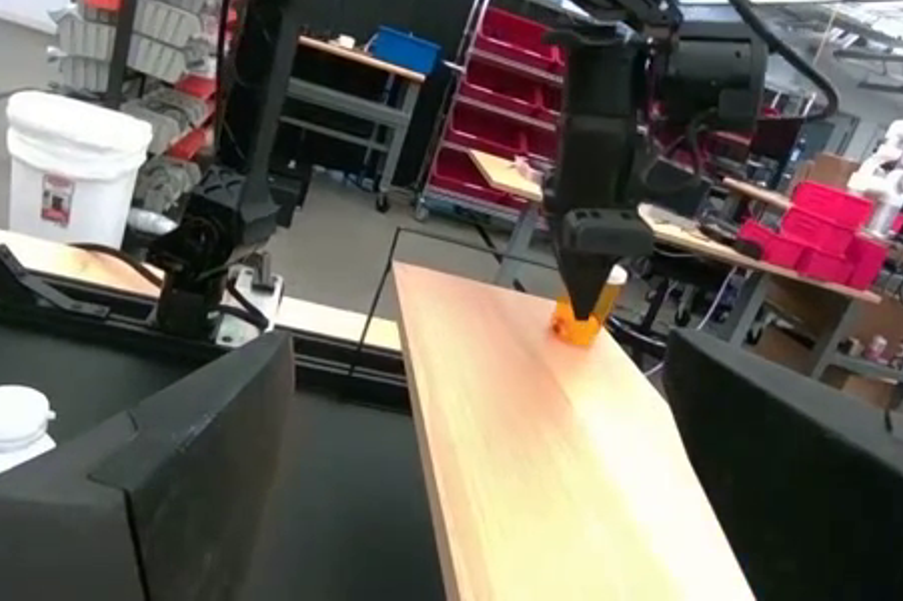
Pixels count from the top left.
Question: Suppose a detector swapped the horizontal pixel positions of the small orange medicine bottle at <575, 331> and the white bottle at <1, 439>, with x growing rightward. Would the x-value it gives the small orange medicine bottle at <575, 331> be too large or too small?
A. too large
B. too small
Answer: B.

Question: A person facing the same way as the camera: which side of the small orange medicine bottle at <575, 331> is the white bottle at <1, 439> on for them, right or left?
A. right
B. left
Answer: B.

Question: With a dark bar growing down from the image's top, would the white bottle at <1, 439> stay uncovered longer than the small orange medicine bottle at <575, 331>?
A. no
B. yes
Answer: B.

